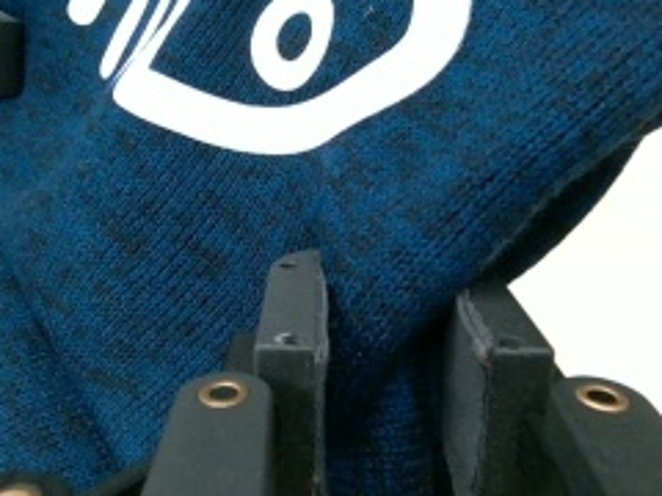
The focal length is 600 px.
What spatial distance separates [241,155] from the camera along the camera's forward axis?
12.0 centimetres

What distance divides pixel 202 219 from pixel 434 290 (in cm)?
5.7

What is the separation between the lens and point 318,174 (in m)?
0.10

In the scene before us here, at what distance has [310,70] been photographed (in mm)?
111

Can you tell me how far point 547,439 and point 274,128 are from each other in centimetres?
7.5

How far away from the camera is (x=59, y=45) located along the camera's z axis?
170 mm

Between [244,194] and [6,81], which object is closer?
[244,194]

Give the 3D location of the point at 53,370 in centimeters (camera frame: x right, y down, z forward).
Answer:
(-6.3, 2.8, 13.3)

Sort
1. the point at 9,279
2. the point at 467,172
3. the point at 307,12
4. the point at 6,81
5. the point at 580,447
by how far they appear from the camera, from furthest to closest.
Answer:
the point at 6,81 → the point at 9,279 → the point at 307,12 → the point at 467,172 → the point at 580,447

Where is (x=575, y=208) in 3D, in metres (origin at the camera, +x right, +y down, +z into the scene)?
(0.038, -0.006, 0.095)

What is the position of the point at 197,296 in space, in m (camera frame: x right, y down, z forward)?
(-0.027, 0.010, 0.122)

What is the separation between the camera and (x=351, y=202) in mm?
96

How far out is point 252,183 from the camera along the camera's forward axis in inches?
4.66

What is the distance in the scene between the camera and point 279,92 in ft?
0.38

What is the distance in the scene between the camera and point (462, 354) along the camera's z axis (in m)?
0.08

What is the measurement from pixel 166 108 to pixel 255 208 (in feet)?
0.11

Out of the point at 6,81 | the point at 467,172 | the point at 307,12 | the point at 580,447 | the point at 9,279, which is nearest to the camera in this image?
the point at 580,447

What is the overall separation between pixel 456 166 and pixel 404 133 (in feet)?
0.04

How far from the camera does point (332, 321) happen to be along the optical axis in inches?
3.58

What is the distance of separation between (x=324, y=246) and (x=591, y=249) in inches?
6.64

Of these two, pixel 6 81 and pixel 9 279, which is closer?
pixel 9 279

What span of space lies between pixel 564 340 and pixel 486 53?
15.4 centimetres
